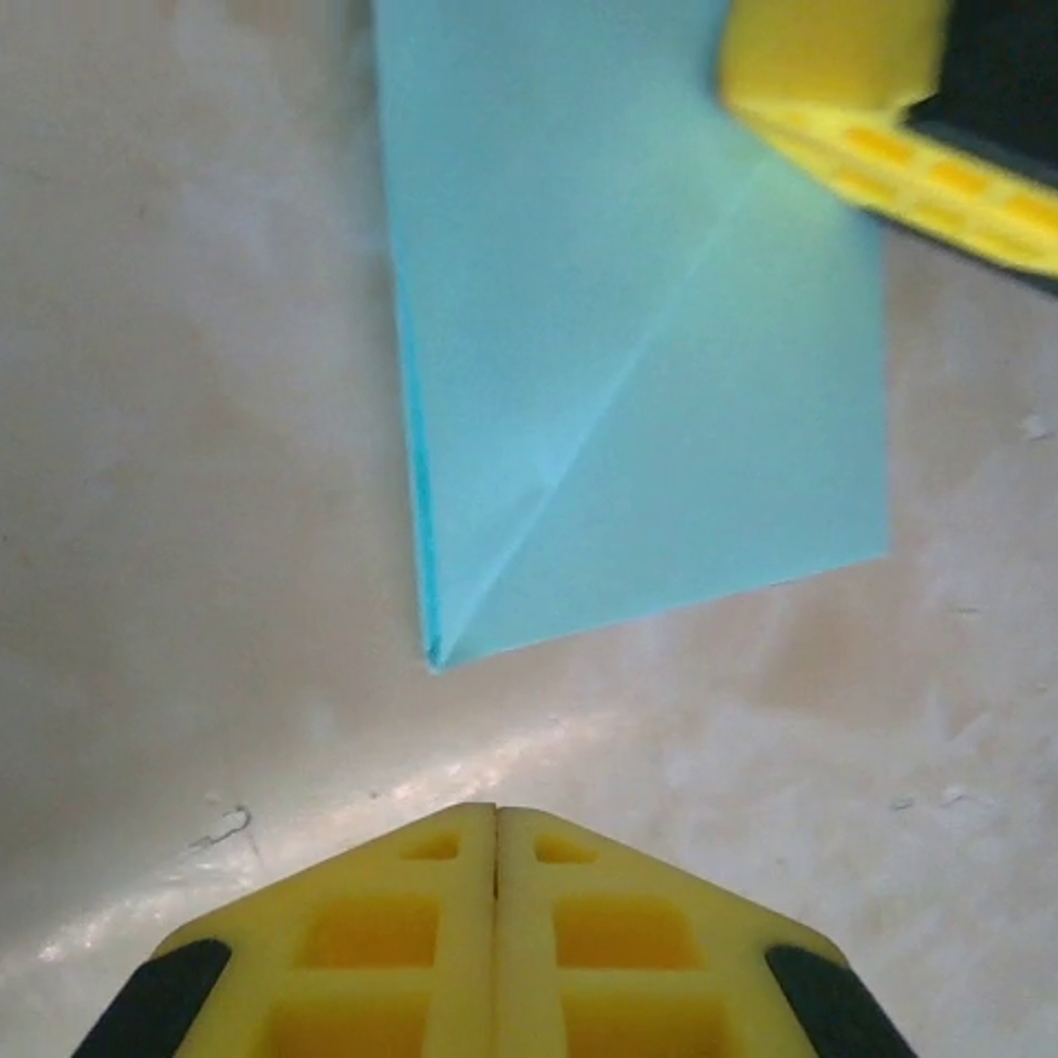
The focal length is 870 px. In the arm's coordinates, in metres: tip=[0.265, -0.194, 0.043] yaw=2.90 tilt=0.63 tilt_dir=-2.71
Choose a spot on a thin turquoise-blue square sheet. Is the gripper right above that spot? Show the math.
Thin turquoise-blue square sheet: pixel (640, 309)
Spot straight below the gripper: (382, 764)
Gap right in the image ≈ 0.041 m
Gap up in the image ≈ 0.066 m
Image right, in the arm's axes = (cos(yaw), sin(yaw)) = (cos(2.90), sin(2.90)) = (-0.971, 0.239)
Image up, in the arm's axes = (-sin(yaw), cos(yaw)) = (-0.239, -0.971)
Move = gap right × image right + gap up × image up = 0.041 × (-0.971, 0.239) + 0.066 × (-0.239, -0.971) = (-0.056, -0.054) m
Target = tip + move = (0.265, -0.194) + (-0.056, -0.054) = (0.209, -0.248) m
Distance to move = √((-0.056)² + (-0.054)²) = 0.078 m
Lined up (within 0.02 m)? 0.078 ≥ 0.02, so no
